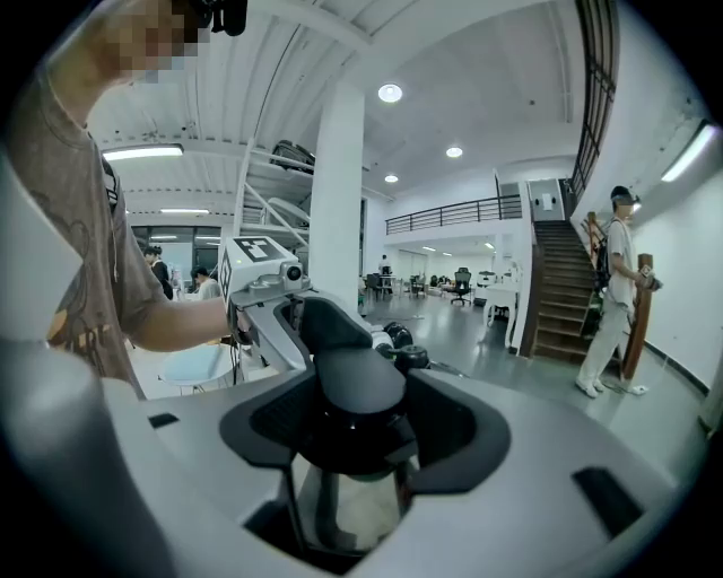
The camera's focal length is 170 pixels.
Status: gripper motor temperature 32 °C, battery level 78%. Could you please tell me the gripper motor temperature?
The gripper motor temperature is 32 °C.
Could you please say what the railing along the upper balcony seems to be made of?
Dark metal
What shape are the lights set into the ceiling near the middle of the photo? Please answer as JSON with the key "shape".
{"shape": "round"}
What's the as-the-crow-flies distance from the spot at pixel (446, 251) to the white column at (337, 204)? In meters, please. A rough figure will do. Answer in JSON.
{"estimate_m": 6.7}
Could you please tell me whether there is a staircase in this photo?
Yes, there is.
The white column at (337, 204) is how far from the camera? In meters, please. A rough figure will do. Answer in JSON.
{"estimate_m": 0.9}
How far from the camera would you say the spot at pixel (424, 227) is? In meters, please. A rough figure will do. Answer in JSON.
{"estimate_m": 6.5}
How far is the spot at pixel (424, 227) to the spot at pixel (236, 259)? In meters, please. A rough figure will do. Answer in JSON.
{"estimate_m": 7.3}
